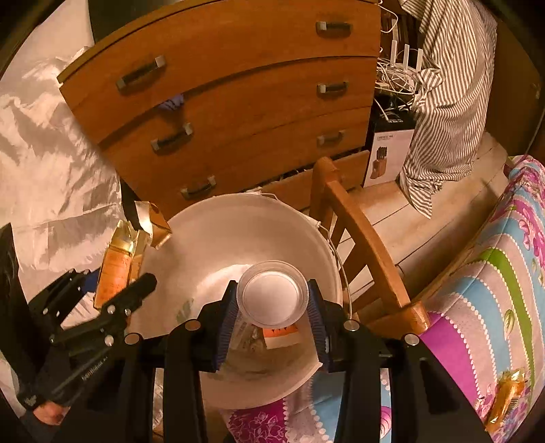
What's the distance from my viewpoint to the surface at (270, 88)?
Answer: 40.0cm.
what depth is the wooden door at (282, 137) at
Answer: I can't spot any wooden door.
What is the distance between the camera and the round white plastic bin at (218, 239)?
Answer: 30.4cm.
